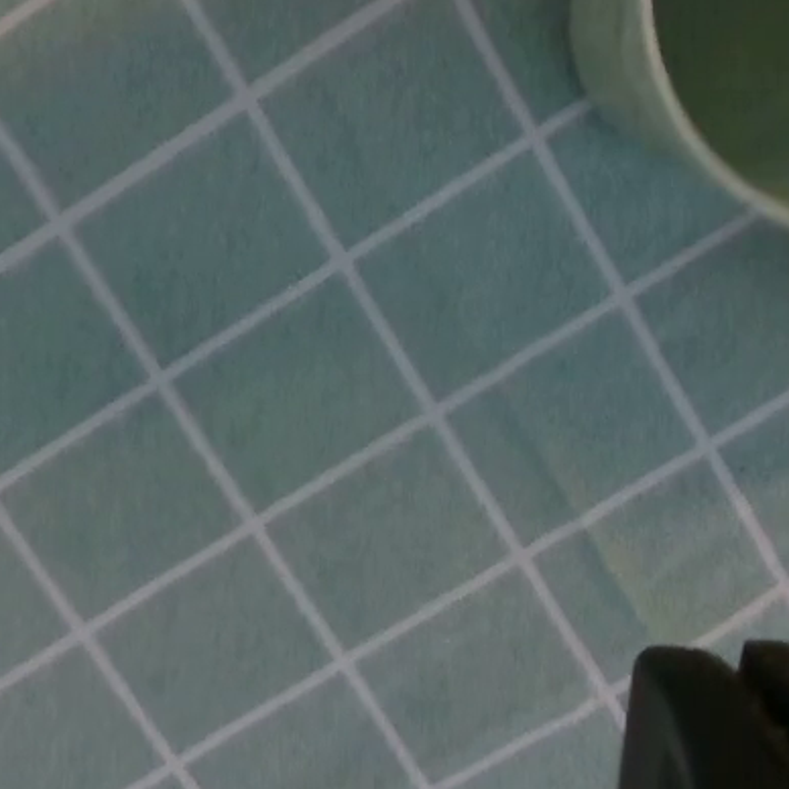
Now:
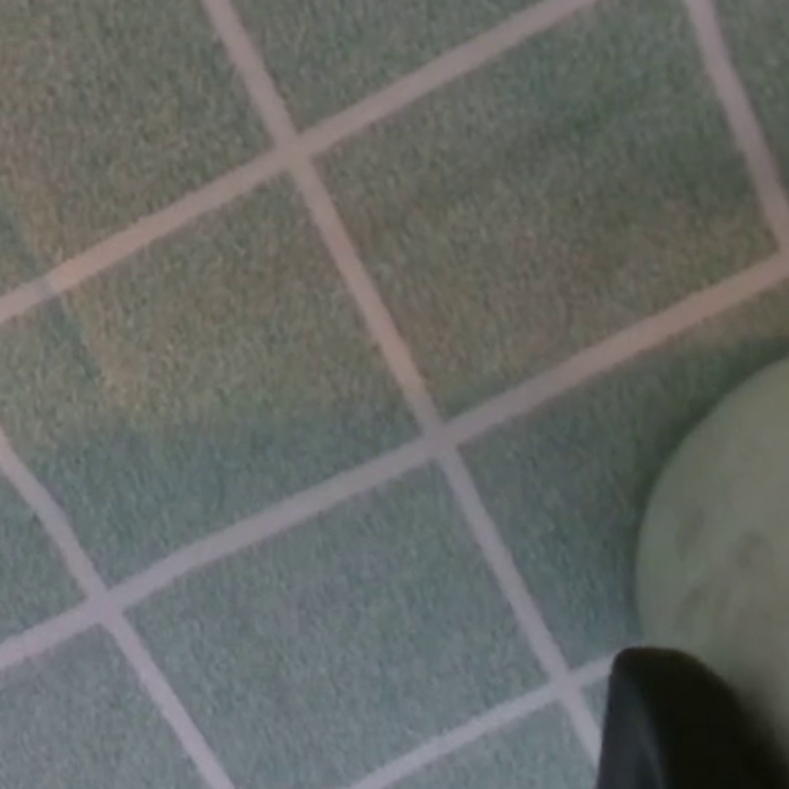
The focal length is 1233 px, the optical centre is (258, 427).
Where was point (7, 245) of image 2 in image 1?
out of view
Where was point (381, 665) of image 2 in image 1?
[415, 146]
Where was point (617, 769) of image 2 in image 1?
on the gripper
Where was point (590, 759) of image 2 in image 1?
[557, 202]
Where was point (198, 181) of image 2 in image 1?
out of view
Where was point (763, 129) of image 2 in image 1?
out of view
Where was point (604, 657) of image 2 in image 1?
[559, 128]
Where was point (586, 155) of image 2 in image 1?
out of view
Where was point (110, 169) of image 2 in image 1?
out of view
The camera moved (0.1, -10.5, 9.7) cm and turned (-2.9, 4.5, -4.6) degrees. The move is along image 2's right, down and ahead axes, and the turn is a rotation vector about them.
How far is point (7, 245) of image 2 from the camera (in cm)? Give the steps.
In image 1: out of view, so can't triangulate
Depth: about 15.2 cm
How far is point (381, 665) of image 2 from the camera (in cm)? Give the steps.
In image 1: (415, 146)
Lens distortion: small
Corrected for the turn = (415, 146) rotated by (2.9, -4.5, 4.6) degrees = (343, 92)
Parallax in y = 92 - 665 = -573 px
Pixels from centre = 92 - 427 = -335 px
Depth = (focal length * move down - pixels from centre * move ahead) / parallax = (1233 * (-10.5) - (-335) * 9.7) / (-573) = (-12946.5 - (-3249.5)) / (-573) = -9697 / (-573) = 16.9 cm
